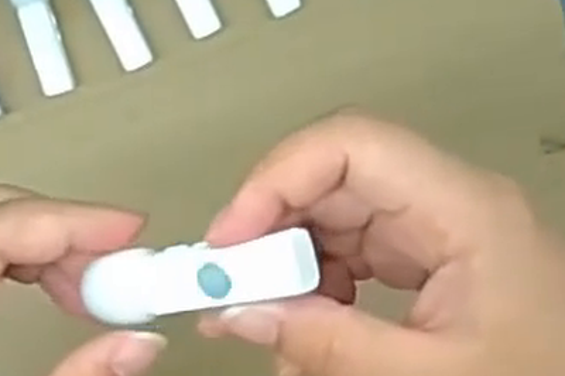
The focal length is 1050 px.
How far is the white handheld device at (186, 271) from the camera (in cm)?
26.6
